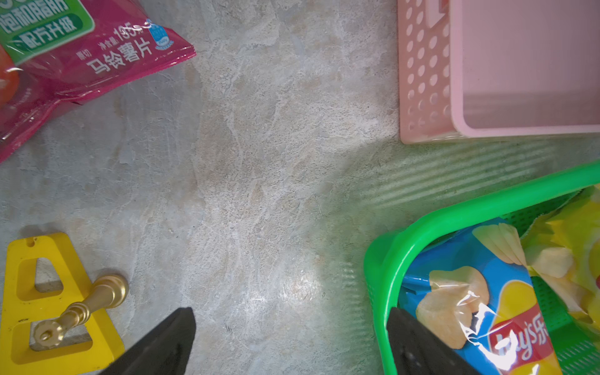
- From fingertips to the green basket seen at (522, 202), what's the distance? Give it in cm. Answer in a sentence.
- The green basket is 17.9 cm away.
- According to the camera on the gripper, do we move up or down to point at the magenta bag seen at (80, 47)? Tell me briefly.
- Up, in the image.
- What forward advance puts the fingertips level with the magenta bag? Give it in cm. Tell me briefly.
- The magenta bag: 11.0 cm.
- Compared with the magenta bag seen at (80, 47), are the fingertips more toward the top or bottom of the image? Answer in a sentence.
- The fingertips are nearer the bottom of the image than the magenta bag seen at (80, 47).
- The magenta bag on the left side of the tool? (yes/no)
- yes
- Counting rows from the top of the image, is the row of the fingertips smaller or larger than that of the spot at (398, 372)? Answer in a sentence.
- The row number is smaller for the fingertips.
